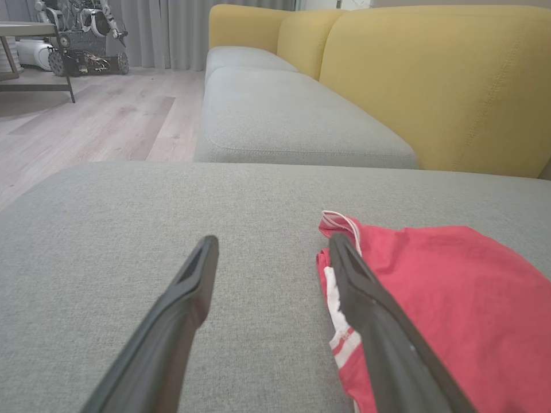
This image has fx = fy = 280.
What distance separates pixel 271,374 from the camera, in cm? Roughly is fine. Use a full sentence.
The range from the camera to pixel 271,374 is 18 cm.
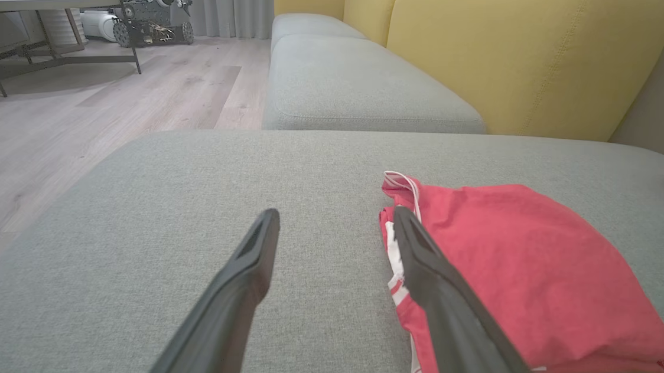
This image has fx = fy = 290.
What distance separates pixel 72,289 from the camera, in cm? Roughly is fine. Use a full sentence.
The range from the camera to pixel 72,289 is 22 cm.
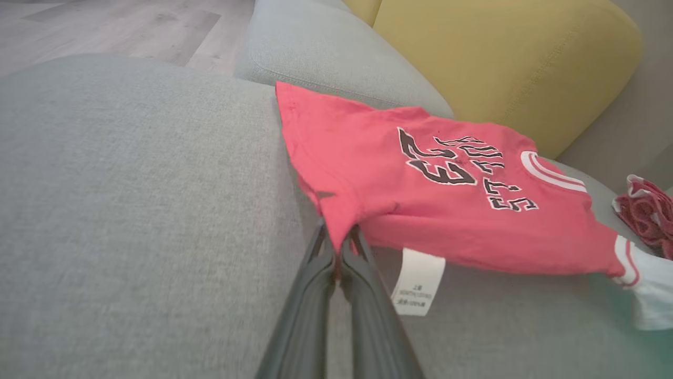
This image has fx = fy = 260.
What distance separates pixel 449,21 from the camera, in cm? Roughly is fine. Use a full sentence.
The range from the camera to pixel 449,21 is 81 cm.
